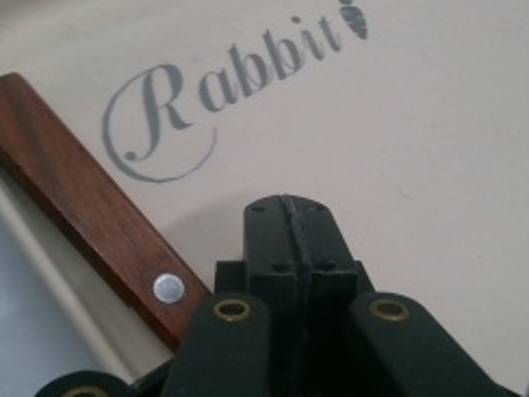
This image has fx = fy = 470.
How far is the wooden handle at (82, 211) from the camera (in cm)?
9.5
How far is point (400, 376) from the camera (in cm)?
5.9
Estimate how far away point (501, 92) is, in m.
0.157
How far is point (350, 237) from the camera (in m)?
0.121
